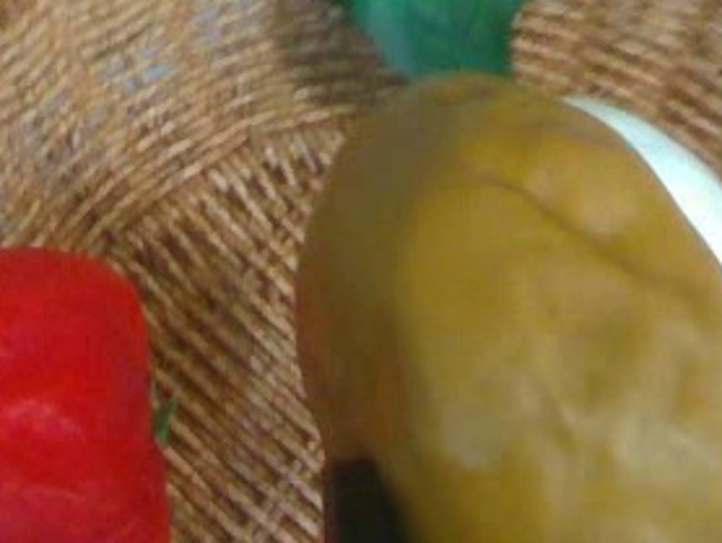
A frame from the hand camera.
For the spot at pixel (299,227) versus the spot at pixel (146,533), the deeper object is the spot at pixel (299,227).
The camera's distance to the spot at pixel (507,71) comes out to 34.0 cm.
Taking depth into account, the spot at pixel (507,71) and the spot at pixel (606,429) are 19.1 cm apart.
